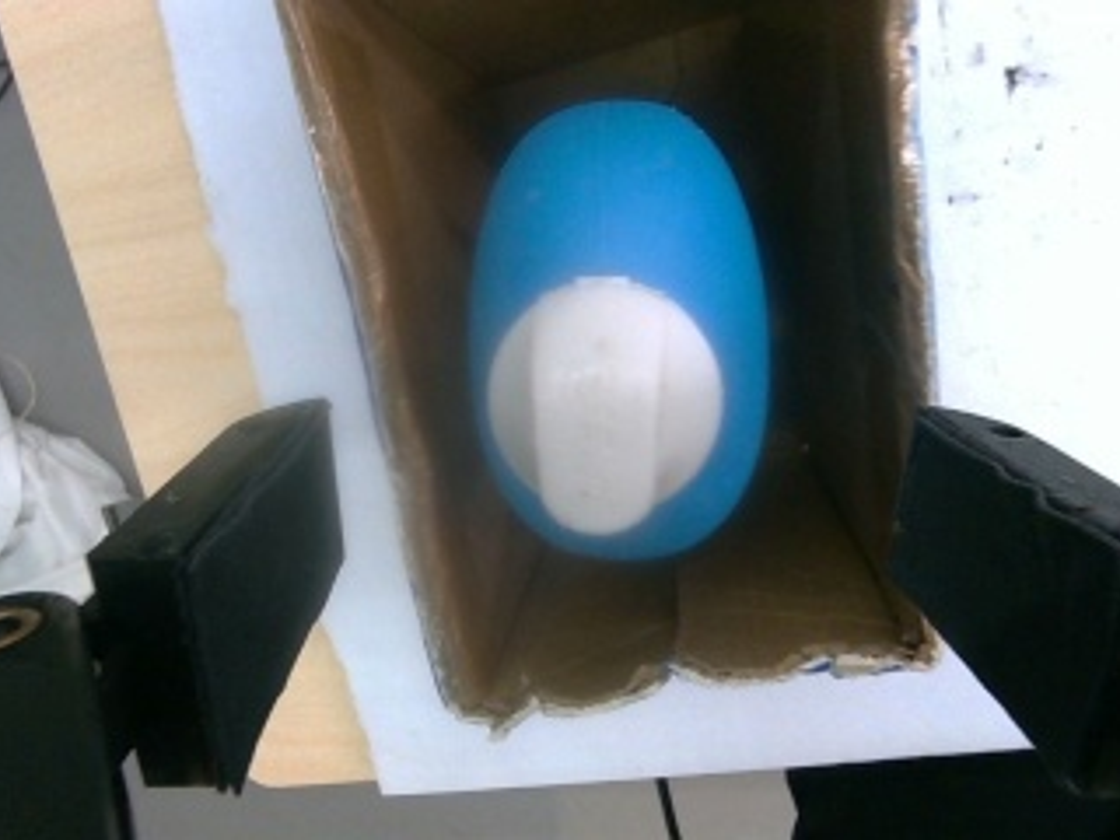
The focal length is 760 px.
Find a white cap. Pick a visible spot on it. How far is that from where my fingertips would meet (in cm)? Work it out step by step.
Where the fingertips would meet: pixel (607, 471), depth ≈ 11.4 cm
White cap: pixel (603, 421), depth ≈ 9.7 cm
Forward = object depth - fingertip depth = 9.7 - 11.4 = -1.7 cm
Right of the fingertips ≈ -0.2 cm
Down from the fingertips ≈ -0.7 cm
Straight-line distance = √(forward² + right² + down²) = √((-1.7)² + (-0.2)² + (-0.7)²) = 1.8 cm
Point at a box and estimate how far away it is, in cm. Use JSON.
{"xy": [379, 351], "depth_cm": 14.2}
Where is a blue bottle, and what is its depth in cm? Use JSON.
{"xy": [624, 246], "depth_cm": 11.5}
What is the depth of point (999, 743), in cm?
30.6
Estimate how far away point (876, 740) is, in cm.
31.4
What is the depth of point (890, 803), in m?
0.45
